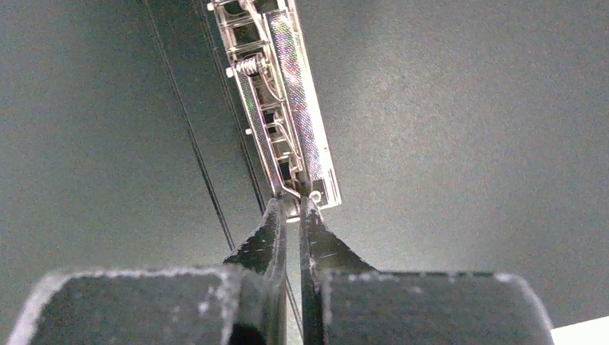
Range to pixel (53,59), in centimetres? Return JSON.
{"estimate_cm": 13.0}

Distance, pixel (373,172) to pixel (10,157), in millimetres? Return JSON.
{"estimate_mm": 156}

